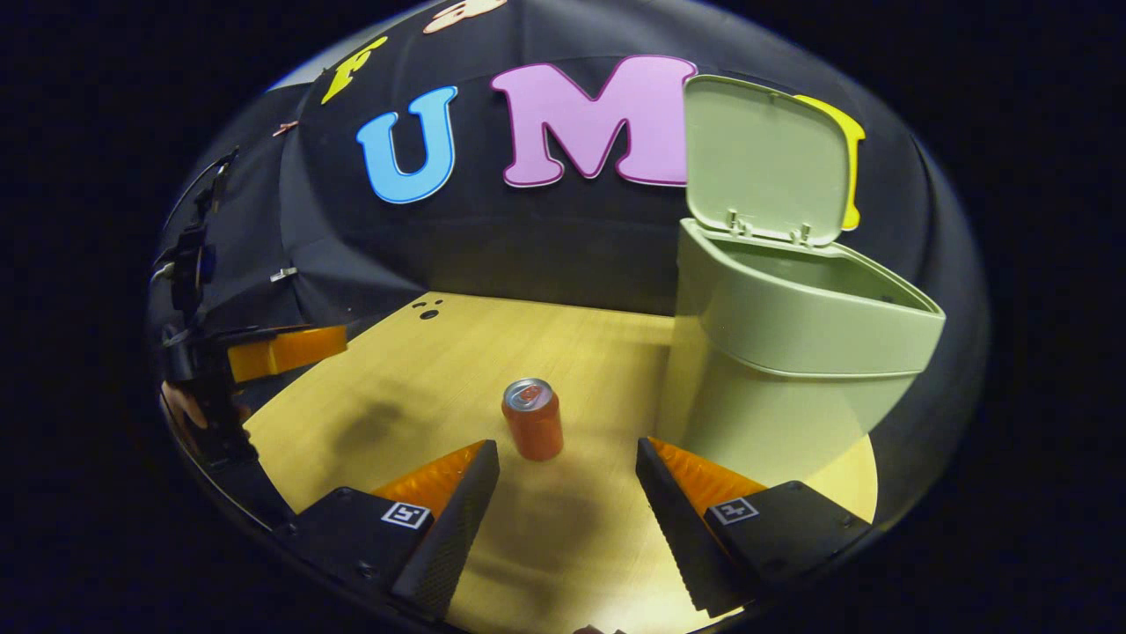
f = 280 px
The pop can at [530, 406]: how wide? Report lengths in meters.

It measures about 0.054 m.

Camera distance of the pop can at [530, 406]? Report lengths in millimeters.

Approximately 264 mm.

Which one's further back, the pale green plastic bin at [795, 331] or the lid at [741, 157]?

The lid sits farther back.

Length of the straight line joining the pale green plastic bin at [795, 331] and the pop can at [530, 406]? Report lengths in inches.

About 9.2 in.

